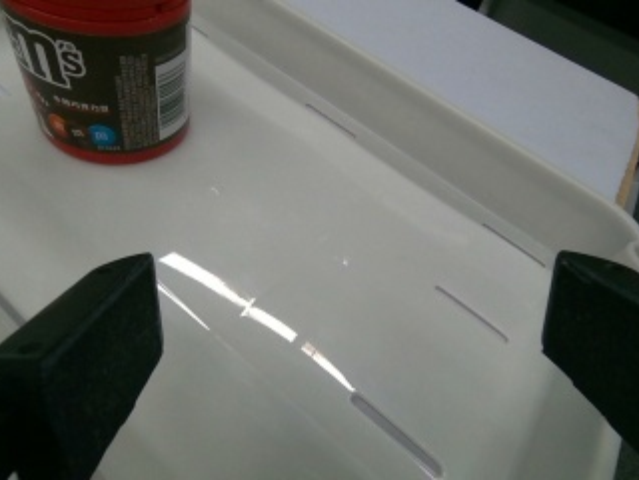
the spot at <2, 267> distance from viewpoint - 15 cm
distance the spot at <166, 291> to the spot at <138, 49> - 9 cm
the spot at <16, 291> depth from viewpoint - 14 cm
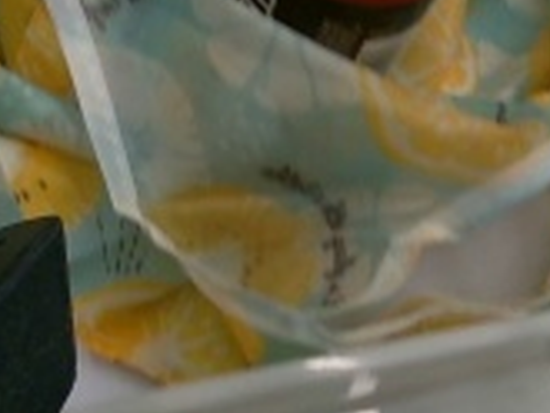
the spot at <175, 21> distance from viewpoint - 15 cm
distance the spot at <385, 301> to the spot at <15, 88> - 9 cm
the spot at <15, 88> depth from viewpoint - 15 cm
